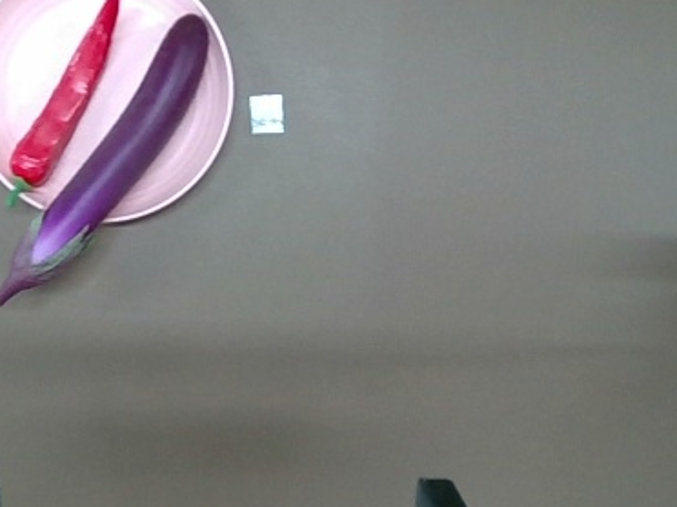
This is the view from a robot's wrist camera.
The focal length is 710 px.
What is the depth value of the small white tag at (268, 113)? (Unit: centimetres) 54.7 cm
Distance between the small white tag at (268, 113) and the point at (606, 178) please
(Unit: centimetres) 28.0 cm
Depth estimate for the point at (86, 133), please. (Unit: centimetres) 51.8 cm
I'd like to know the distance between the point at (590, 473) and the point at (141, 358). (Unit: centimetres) 38.0 cm
